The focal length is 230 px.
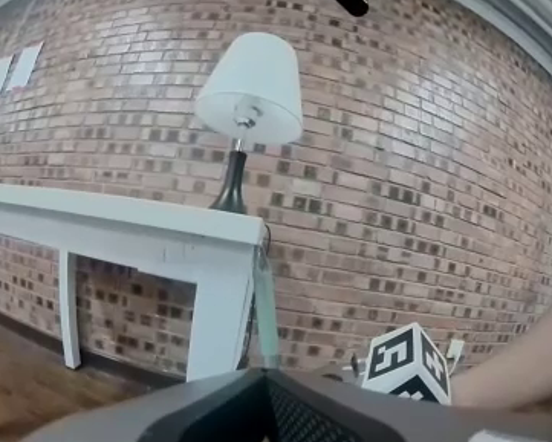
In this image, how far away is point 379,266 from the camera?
0.852 meters

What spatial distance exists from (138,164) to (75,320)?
727mm

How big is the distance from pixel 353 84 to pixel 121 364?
153.7 cm

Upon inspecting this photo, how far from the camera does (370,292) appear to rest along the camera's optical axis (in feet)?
2.771

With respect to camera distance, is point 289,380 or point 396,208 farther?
point 396,208

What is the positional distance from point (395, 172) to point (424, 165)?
0.150 meters

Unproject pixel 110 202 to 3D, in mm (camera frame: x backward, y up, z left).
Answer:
(-193, 22, 157)

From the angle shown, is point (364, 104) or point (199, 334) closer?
point (199, 334)

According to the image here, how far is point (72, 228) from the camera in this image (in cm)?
22.0

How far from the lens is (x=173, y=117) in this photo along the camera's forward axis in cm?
83.1

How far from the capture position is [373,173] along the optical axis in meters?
0.866

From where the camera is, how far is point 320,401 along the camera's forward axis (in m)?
0.067

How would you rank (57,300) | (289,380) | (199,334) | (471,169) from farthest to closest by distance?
(471,169)
(57,300)
(199,334)
(289,380)

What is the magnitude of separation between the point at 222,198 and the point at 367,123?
0.728 metres

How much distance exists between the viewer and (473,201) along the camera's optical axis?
897mm

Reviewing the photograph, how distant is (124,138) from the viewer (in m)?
0.816

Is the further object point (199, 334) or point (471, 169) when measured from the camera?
point (471, 169)

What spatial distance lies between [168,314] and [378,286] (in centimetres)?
83.4

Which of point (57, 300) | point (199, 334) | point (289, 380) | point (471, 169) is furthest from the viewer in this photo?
point (471, 169)

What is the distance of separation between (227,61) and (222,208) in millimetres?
271

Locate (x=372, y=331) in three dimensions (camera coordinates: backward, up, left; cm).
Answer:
(-83.8, -43.9, -40.1)

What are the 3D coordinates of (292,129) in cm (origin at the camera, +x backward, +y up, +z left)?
(-46.1, 18.6, -3.5)

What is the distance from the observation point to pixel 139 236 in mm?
219
